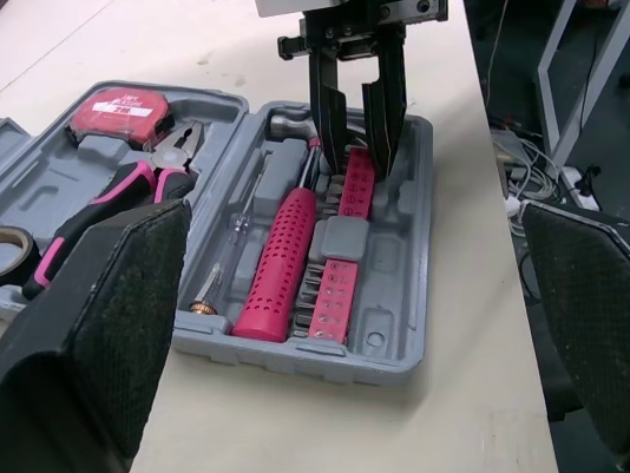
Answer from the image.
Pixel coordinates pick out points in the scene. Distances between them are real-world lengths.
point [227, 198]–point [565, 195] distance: 141 cm
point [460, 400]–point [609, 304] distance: 15 cm
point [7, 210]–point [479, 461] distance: 28 cm
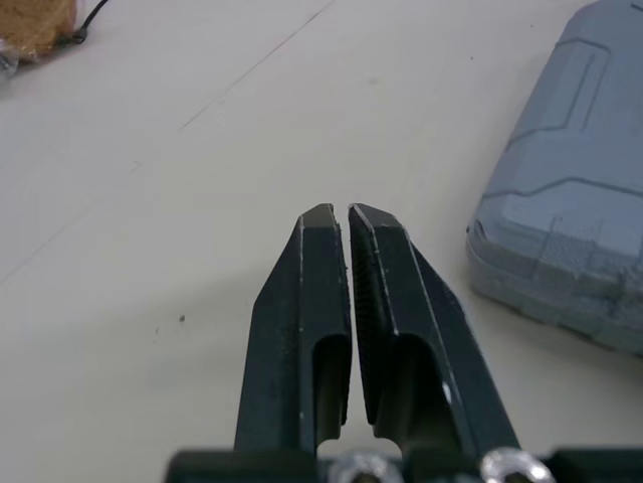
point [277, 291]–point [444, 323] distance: 3 cm
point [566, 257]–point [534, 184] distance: 3 cm
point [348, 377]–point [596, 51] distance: 18 cm
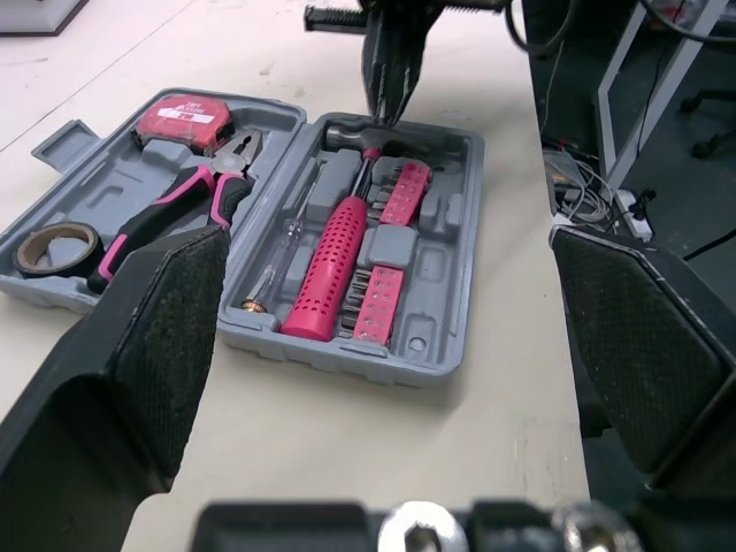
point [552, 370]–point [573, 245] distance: 15 cm
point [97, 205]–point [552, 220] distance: 29 cm
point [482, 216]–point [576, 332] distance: 23 cm
